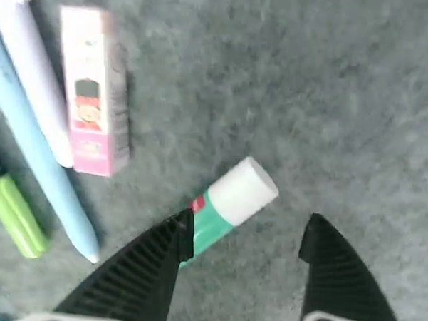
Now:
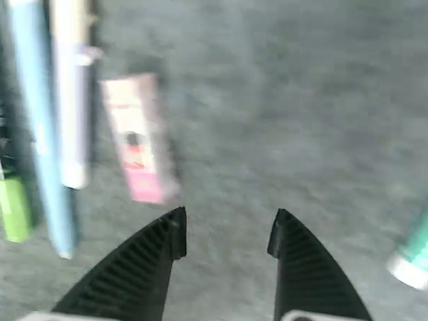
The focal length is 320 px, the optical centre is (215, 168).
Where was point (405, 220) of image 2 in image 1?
out of view
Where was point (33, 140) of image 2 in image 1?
[7, 126]
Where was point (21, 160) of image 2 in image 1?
[5, 157]
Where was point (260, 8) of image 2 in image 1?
out of view
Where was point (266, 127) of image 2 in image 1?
out of view
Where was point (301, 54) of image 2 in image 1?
out of view
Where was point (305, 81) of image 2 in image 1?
out of view
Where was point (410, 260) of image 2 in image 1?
out of view
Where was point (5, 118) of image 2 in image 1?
out of view
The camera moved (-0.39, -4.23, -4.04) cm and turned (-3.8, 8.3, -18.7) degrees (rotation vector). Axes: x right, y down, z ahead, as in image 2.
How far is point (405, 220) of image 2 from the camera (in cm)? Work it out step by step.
In image 1: out of view, so can't triangulate
Estimated depth ≈ 17.3 cm
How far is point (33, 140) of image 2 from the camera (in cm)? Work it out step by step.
In image 1: (7, 126)
Lens distortion: small
Corrected for the turn = (7, 126) rotated by (3.8, -8.3, 18.7) degrees = (-38, 17)
Disparity in y = 17 - 140 = -123 px
Pixels from centre = 17 - 168 = -151 px
Depth = (focal length · move down - pixels from centre · move ahead) / disparity = (320 · (-4.23) - (-151) · (-4.04)) / (-123) = (-1353.6 - 610.04) / (-123) = -1963.64 / (-123) = 16.0 cm
